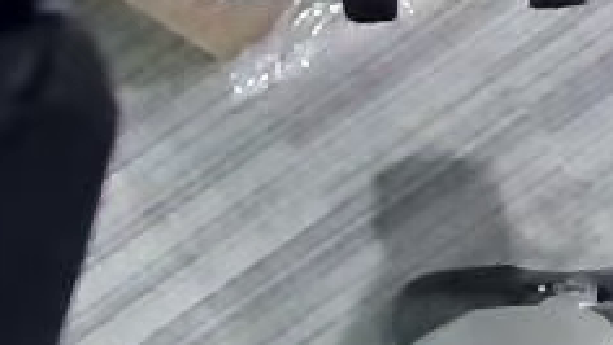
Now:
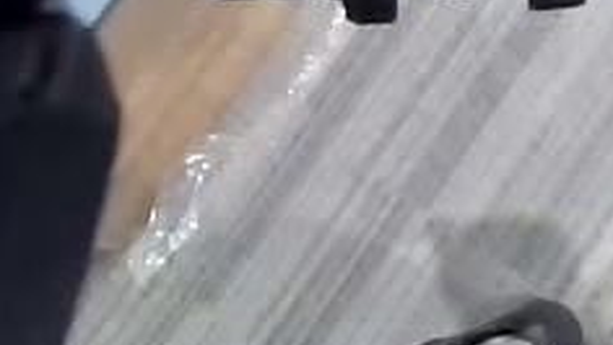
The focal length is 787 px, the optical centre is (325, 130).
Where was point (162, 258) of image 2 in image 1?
[251, 83]
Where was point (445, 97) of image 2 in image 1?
[611, 27]
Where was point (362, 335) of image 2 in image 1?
[430, 236]
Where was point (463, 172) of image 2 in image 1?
[600, 112]
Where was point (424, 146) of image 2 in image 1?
[568, 71]
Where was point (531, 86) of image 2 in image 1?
out of view
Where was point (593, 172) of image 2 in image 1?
out of view
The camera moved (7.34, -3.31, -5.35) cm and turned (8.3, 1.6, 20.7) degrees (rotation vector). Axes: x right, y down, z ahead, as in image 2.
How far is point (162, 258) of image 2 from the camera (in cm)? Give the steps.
Same point in image 1: (251, 83)
Lens distortion: small
With the camera's turn undone = (251, 83) rotated by (-8.3, -1.6, -20.7) degrees = (237, 228)
Parallax in x = 237 − 162 = 75 px
Pixels from centre = 237 − 325 = -88 px
Depth = (focal length × move right − pixels from centre × move ahead) / parallax = (787 × 7.34 − (-88) × (-5.35)) / 75 = (5776.58 − 470.8) / 75 = 5305.78 / 75 = 70.7 cm
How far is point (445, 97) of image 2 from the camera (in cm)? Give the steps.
Same point in image 1: (611, 27)
Lens distortion: small
With the camera's turn undone = (611, 27) rotated by (-8.3, -1.6, -20.7) degrees = (549, 52)
Parallax in x = 549 − 445 = 104 px
Pixels from centre = 549 − 325 = 224 px
Depth = (focal length × move right − pixels from centre × move ahead) / parallax = (787 × 7.34 − 224 × (-5.35)) / 104 = (5776.58 − (-1198.4)) / 104 = 6974.98 / 104 = 67.1 cm
